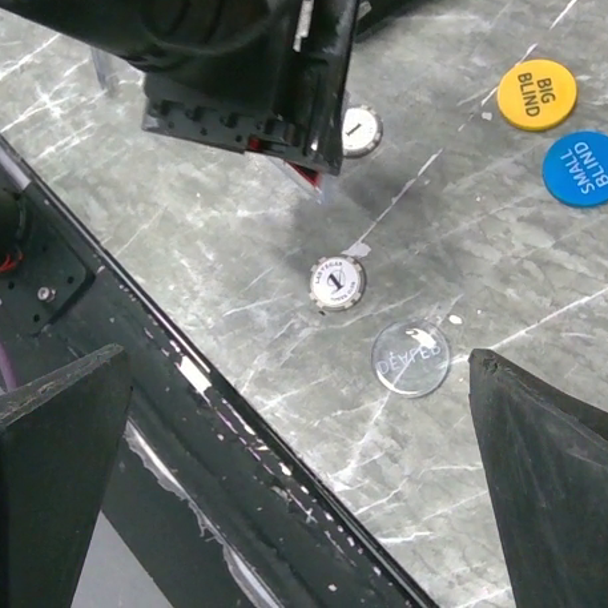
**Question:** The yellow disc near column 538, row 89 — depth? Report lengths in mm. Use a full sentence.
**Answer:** The yellow disc near column 538, row 89 sits 383 mm from the camera.

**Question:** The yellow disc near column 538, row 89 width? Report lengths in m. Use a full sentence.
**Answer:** Side to side, the width of the yellow disc near column 538, row 89 is about 0.05 m.

